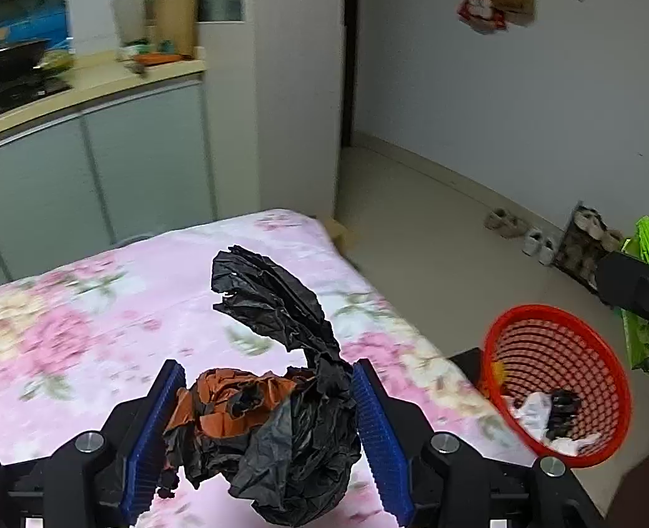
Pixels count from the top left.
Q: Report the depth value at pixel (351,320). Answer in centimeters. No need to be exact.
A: Maybe 36 centimeters.
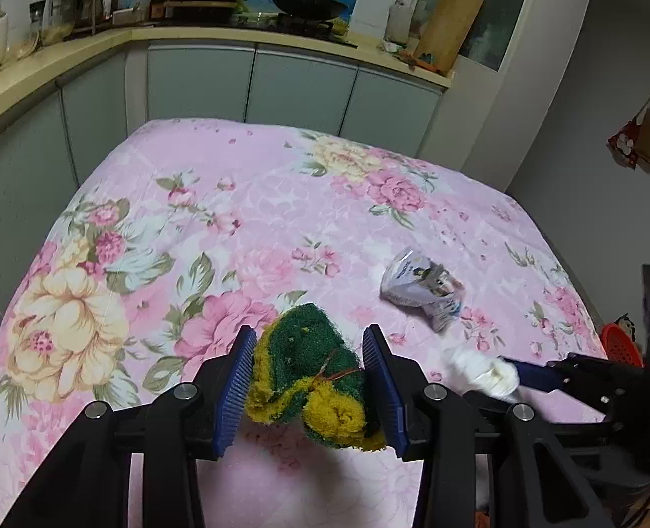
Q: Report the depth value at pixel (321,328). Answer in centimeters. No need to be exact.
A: Maybe 12 centimeters.
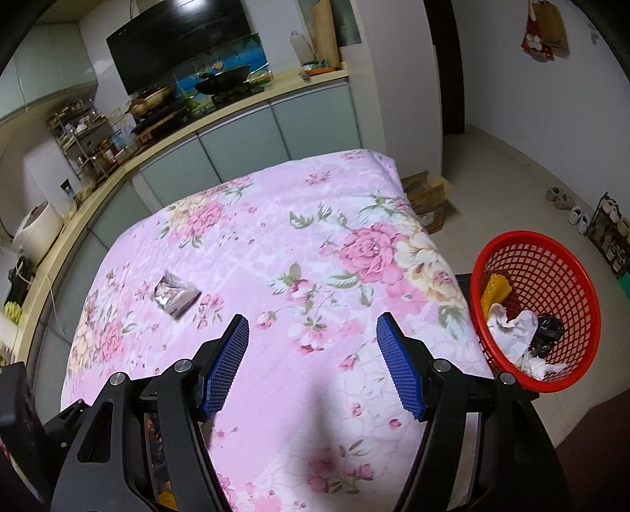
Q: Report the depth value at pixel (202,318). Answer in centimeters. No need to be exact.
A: Maybe 26 centimeters.
